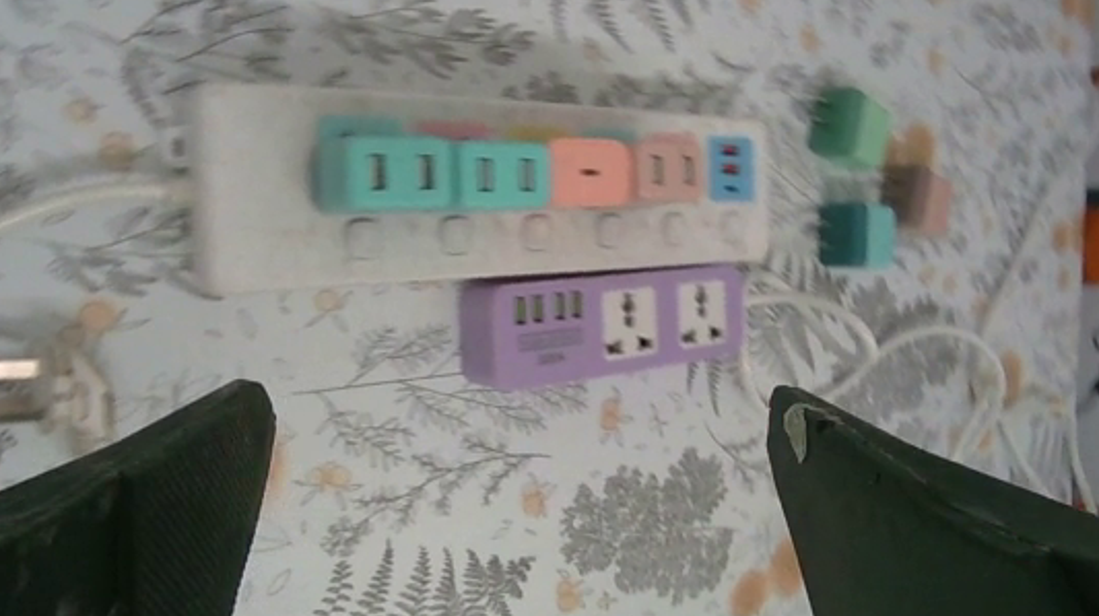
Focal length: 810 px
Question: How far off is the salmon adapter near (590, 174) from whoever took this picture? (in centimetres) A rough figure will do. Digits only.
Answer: 33

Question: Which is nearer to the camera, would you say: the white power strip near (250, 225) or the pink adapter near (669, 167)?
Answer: white power strip

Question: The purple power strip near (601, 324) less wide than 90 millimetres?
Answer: Yes.

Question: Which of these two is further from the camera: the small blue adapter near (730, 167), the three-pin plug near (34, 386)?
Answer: small blue adapter

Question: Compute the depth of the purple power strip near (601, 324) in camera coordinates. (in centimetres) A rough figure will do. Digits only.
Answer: 39

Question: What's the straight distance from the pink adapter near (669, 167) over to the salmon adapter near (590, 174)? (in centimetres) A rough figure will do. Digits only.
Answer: 4

